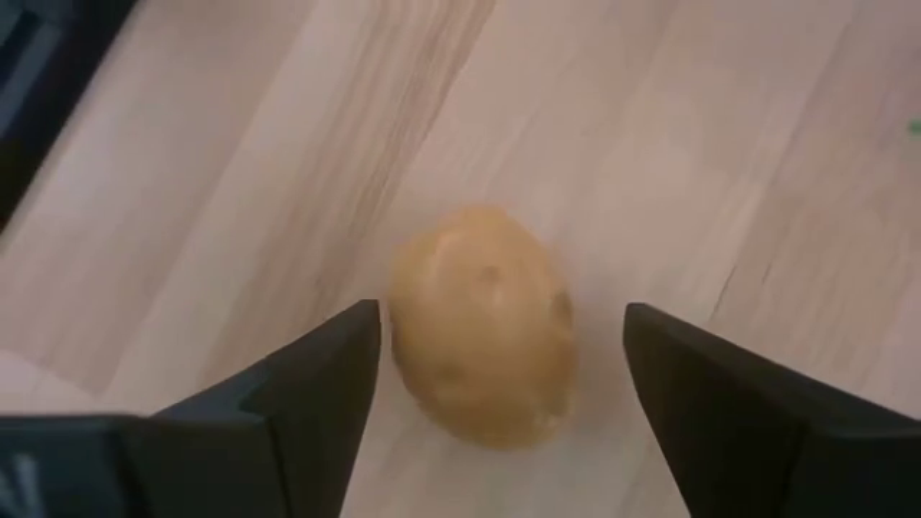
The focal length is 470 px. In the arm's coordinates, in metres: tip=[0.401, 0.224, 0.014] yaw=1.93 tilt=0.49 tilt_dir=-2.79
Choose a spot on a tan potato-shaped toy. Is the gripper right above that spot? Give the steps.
Tan potato-shaped toy: at (481, 308)
Where the gripper would land: (503, 334)
Offset right in the image ≈ -0.006 m
Offset up in the image ≈ 0.007 m
Image right, in the arm's axes = (cos(yaw), sin(yaw)) = (cos(1.93), sin(1.93)) = (-0.352, 0.936)
Image up, in the arm's axes = (-sin(yaw), cos(yaw)) = (-0.936, -0.352)
Move = offset right * image right + offset up * image up = -0.006 * (-0.352, 0.936) + 0.007 * (-0.936, -0.352) = (-0.004, -0.008) m
Goal = tip + move = (0.401, 0.224) + (-0.004, -0.008) = (0.397, 0.216) m
Distance to move = sqrt((-0.004)^2 + (-0.008)^2) = 0.009 m
Lined up (within 0.02 m)? 0.009 < 0.02, so yes
